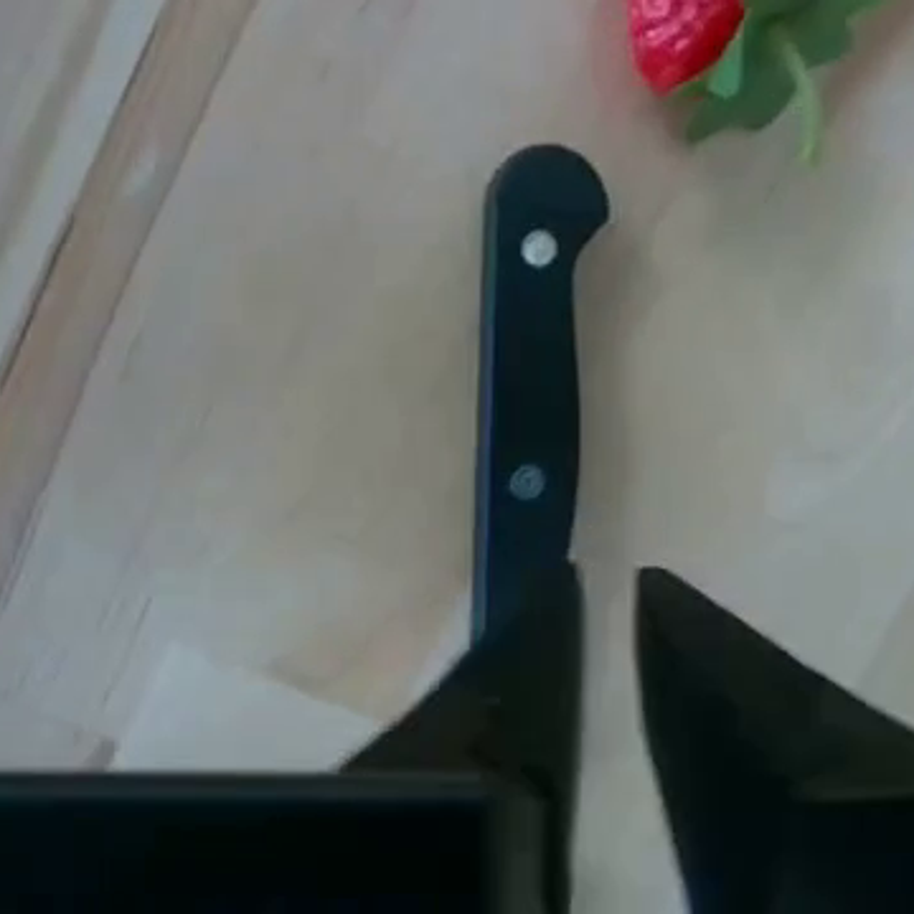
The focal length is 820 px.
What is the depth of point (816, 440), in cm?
16.9
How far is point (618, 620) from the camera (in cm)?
16.9
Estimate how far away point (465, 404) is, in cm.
15.2
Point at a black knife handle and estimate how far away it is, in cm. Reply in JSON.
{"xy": [547, 194], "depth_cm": 13.8}
